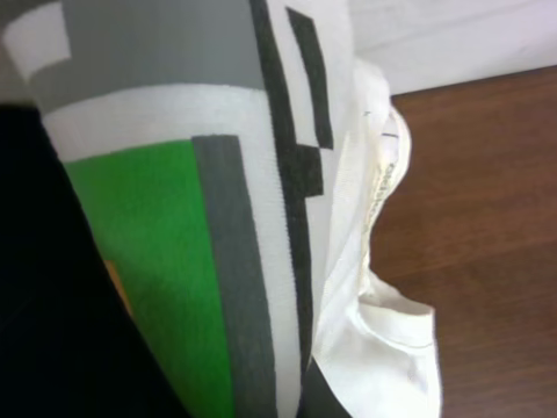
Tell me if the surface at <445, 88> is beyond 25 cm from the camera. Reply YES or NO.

YES

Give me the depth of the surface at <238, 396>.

6.2 cm

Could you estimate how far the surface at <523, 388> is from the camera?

27.7 cm

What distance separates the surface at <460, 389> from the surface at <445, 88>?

24.5 cm

